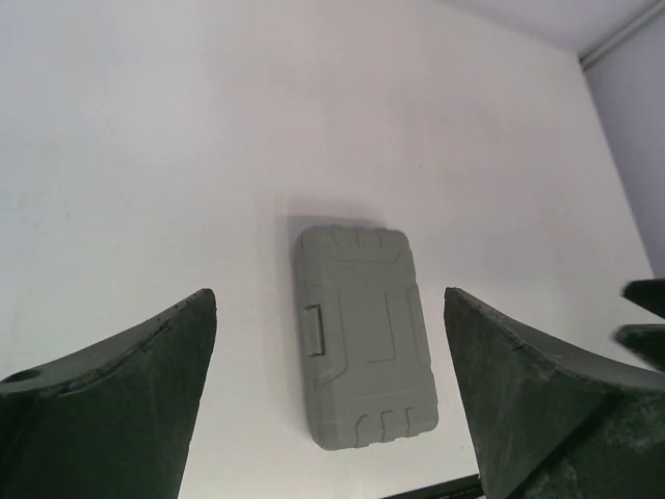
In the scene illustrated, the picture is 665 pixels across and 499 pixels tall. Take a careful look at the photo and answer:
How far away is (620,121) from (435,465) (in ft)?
2.52

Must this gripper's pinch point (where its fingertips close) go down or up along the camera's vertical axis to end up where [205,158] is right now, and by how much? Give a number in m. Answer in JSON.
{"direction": "up", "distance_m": 0.111}

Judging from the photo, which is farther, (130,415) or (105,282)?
(105,282)

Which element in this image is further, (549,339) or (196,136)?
(196,136)

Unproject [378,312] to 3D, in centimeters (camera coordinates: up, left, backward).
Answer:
(-5.8, -4.0, -37.7)

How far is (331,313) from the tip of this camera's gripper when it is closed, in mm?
212

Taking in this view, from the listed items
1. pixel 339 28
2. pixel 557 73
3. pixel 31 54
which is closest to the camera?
pixel 31 54

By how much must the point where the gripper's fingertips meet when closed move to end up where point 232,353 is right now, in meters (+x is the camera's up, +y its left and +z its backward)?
(-0.073, 0.089, -0.206)

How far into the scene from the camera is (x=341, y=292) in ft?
1.21

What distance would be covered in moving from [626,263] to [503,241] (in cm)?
27.0

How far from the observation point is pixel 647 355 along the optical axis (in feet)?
0.80

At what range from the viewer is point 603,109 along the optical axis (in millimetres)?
821

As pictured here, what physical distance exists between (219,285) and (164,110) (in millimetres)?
187

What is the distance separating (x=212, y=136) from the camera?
0.41 meters

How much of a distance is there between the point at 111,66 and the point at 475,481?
0.56 m

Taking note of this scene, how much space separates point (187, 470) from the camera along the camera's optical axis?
0.31 meters

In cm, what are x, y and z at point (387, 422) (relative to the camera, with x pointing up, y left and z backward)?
(-14.8, -4.4, -34.5)

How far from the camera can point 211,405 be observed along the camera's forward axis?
1.100ft

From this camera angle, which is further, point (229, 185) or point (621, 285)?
point (621, 285)

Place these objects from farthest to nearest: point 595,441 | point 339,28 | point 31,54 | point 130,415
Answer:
point 339,28, point 31,54, point 130,415, point 595,441

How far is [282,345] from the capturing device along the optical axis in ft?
1.24

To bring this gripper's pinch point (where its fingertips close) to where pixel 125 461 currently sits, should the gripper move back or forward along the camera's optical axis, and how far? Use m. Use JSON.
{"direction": "back", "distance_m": 0.064}

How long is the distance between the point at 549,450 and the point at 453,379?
0.39 m

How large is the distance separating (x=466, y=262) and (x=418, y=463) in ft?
0.78

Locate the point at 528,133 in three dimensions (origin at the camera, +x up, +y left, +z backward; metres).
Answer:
(0.191, -0.316, -0.657)

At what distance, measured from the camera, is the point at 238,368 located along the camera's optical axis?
0.35 metres

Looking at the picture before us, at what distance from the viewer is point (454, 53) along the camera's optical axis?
2.115 feet
